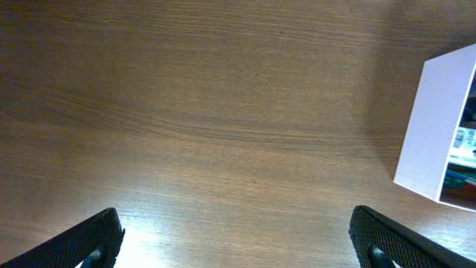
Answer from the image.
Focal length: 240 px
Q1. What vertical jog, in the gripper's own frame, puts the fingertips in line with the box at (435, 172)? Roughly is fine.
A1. It's 0.10 metres down.

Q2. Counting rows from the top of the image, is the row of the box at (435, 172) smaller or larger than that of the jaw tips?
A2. The row number is smaller for the box at (435, 172).

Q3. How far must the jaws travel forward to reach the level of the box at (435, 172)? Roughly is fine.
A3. The box at (435, 172): 0.17 metres.

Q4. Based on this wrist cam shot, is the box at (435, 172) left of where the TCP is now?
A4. No

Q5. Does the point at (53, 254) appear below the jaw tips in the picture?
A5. Yes.

